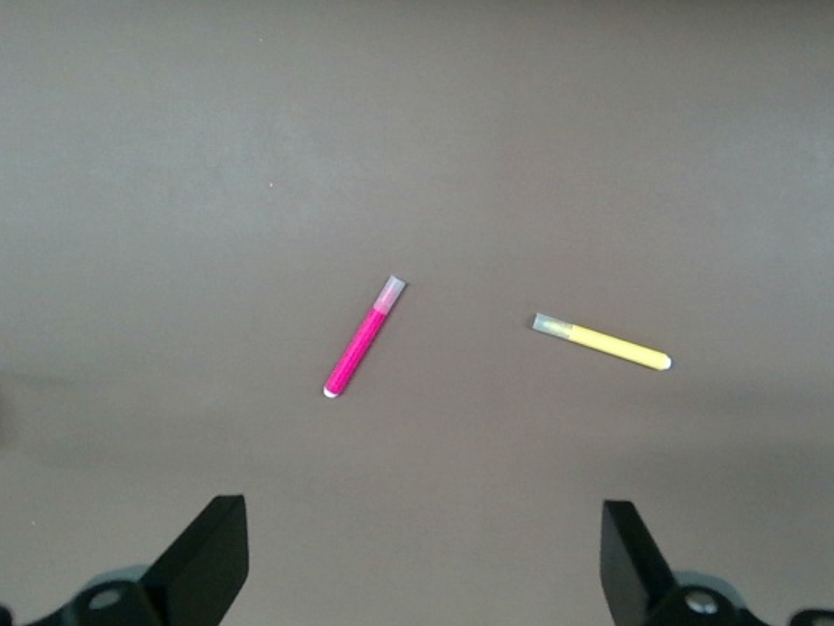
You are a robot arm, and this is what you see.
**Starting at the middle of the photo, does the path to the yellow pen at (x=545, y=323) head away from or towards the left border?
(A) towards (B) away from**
(B)

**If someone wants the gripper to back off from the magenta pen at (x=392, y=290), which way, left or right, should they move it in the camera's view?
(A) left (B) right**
(B)

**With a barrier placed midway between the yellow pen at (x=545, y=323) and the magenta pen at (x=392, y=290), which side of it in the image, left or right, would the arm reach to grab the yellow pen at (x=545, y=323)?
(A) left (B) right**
(B)

